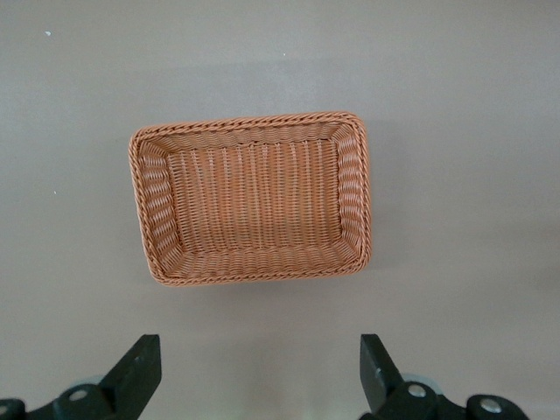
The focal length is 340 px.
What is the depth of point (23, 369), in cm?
60.5
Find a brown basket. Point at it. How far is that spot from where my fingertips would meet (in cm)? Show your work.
Where the fingertips would meet: pixel (261, 342), depth ≈ 16.4 cm
Brown basket: pixel (246, 199), depth ≈ 54.8 cm
Ahead = object depth - fingertip depth = 54.8 - 16.4 = 38.4 cm
Right of the fingertips ≈ -4.8 cm
Down from the fingertips ≈ -8.6 cm
Distance = √(ahead² + right² + down²) = √(38.4² + (-4.8)² + (-8.6)²) = 39.6 cm
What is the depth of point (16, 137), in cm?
53.2
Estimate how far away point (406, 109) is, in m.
0.529
